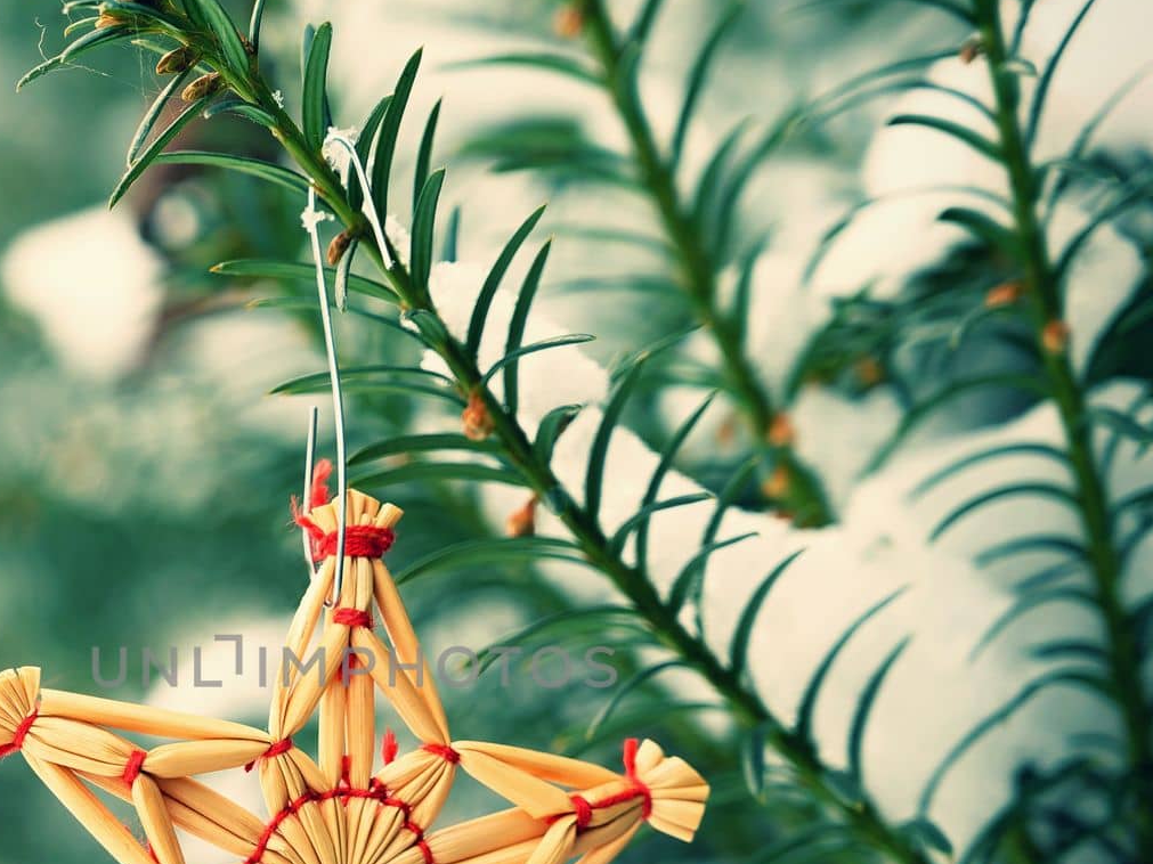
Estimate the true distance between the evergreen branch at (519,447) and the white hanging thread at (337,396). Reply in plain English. The evergreen branch at (519,447) and the white hanging thread at (337,396) sit about 0.017 m from each other.
